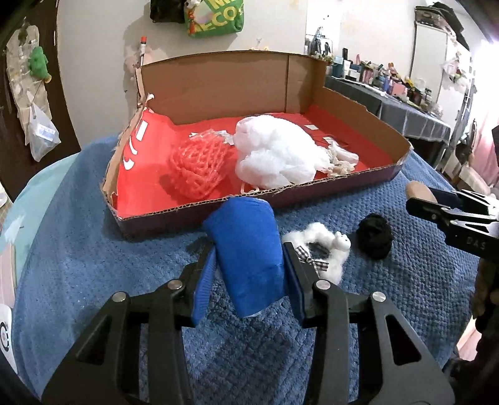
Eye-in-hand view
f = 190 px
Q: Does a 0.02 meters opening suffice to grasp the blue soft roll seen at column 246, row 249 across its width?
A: No
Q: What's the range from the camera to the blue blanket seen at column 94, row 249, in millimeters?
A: The blue blanket seen at column 94, row 249 sits about 144 millimeters away.
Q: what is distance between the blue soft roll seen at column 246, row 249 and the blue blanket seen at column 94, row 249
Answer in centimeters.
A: Roughly 16.2 centimeters.
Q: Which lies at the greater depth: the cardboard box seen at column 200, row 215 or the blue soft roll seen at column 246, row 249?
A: My answer is the cardboard box.
